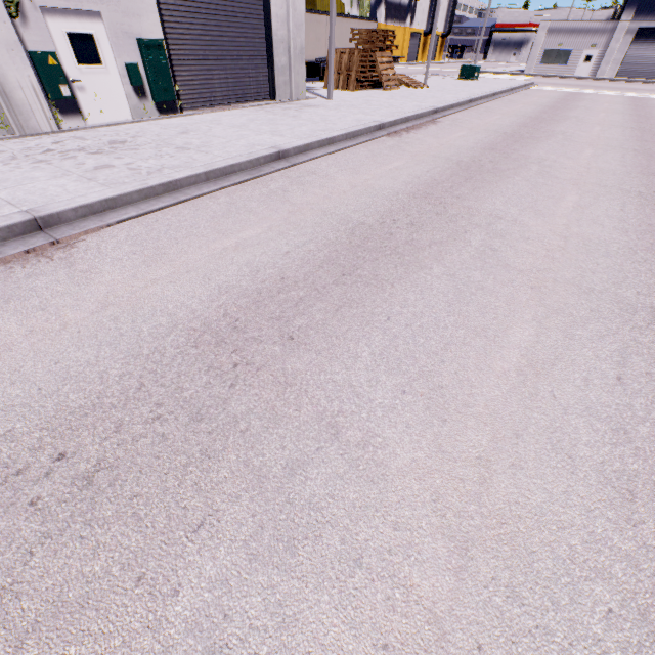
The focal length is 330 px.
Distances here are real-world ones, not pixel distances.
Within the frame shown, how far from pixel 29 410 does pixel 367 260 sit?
12.0 feet

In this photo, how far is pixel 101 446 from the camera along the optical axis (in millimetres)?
2244

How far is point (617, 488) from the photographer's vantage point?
6.96 feet

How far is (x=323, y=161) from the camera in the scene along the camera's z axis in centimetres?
800

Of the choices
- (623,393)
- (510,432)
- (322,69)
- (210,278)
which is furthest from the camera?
(322,69)

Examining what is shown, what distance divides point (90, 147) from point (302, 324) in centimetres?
758

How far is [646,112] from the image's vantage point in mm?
16984

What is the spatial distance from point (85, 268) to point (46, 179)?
10.1ft

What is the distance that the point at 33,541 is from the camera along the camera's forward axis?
181 centimetres

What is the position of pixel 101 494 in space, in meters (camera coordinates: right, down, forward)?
(-1.38, 1.02, 2.01)

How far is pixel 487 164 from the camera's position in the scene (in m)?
8.19

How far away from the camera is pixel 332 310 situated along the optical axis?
3.47m

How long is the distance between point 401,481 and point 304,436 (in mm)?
716

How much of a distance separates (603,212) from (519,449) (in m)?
5.85

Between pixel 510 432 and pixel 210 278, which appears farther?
pixel 210 278

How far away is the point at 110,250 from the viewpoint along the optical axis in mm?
4336

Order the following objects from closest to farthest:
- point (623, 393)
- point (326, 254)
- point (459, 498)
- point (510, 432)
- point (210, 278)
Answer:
point (459, 498)
point (510, 432)
point (623, 393)
point (210, 278)
point (326, 254)

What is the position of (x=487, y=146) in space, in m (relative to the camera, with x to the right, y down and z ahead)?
(4.75, -5.35, 9.70)

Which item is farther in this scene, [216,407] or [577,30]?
[577,30]

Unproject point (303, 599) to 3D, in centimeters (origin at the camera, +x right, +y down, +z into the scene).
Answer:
(-12, 137, 165)

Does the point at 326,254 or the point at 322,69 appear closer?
the point at 326,254

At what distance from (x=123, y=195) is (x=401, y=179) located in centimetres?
529

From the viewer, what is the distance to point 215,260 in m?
4.21
